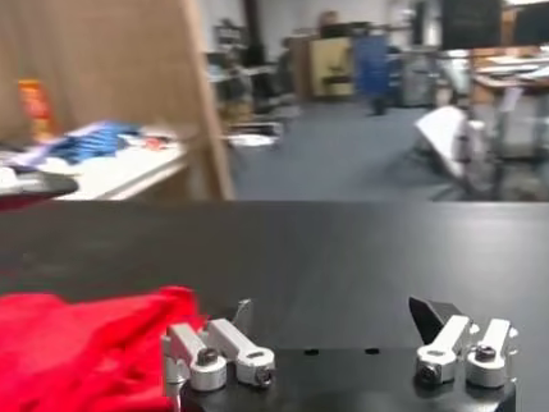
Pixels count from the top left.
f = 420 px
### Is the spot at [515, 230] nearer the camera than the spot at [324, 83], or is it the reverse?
the spot at [515, 230]

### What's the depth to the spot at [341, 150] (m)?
about 4.16 m

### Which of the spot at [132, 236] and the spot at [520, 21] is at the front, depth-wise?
the spot at [132, 236]

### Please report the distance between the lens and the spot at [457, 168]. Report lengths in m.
about 2.95 m

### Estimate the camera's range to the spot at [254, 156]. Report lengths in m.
about 4.33 m

